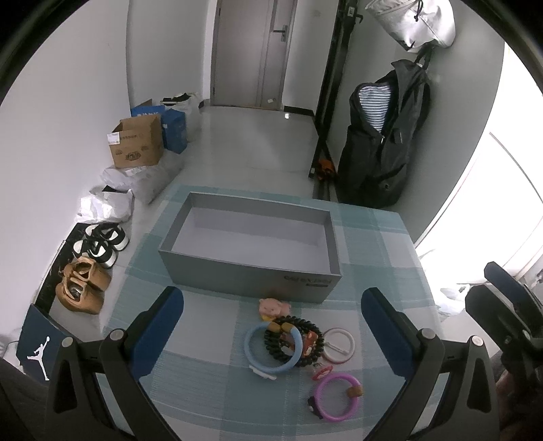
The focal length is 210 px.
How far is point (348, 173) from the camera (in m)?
0.547
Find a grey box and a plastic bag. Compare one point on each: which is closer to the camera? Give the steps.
Grey box: at (236, 245), depth ≈ 27.1 cm
Plastic bag: at (146, 181), depth ≈ 84.7 cm
Comparison: 27.1 < 84.7
Closer: grey box
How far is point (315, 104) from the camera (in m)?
2.051
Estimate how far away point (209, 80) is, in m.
1.858
